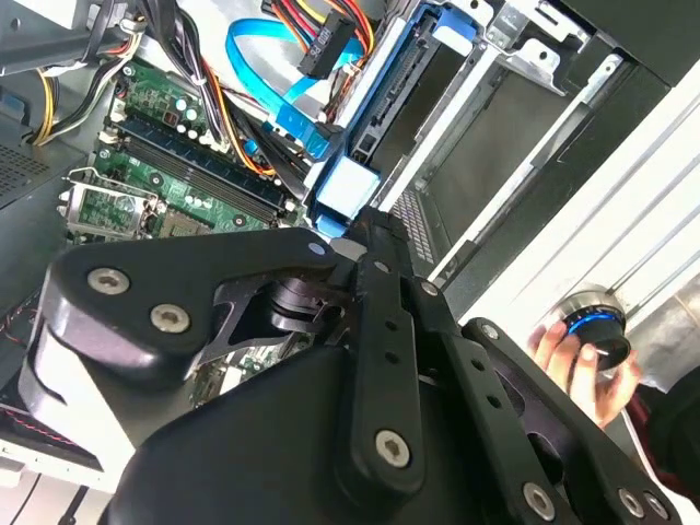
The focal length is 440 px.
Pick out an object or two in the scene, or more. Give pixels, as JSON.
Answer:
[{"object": "flat blue disk wire", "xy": [273, 94]}]

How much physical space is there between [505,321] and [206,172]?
12.88 inches

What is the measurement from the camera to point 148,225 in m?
0.38

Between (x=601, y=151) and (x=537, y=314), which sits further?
(x=537, y=314)

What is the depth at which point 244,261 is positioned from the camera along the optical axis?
92 millimetres

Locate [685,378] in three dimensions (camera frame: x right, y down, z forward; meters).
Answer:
(0.479, 0.168, 0.609)

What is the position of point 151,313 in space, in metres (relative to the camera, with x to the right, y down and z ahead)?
(-0.031, 0.008, 0.069)

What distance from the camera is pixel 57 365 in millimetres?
67

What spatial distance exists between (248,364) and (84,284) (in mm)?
424

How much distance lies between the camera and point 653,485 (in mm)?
88

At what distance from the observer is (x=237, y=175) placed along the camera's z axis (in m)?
0.34

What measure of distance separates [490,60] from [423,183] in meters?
0.19

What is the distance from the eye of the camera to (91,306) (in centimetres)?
6.4

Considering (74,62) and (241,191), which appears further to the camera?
(241,191)

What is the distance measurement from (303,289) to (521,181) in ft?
0.44

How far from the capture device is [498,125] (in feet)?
0.94

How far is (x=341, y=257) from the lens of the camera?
4.75 inches

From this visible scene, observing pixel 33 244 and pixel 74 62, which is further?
pixel 33 244
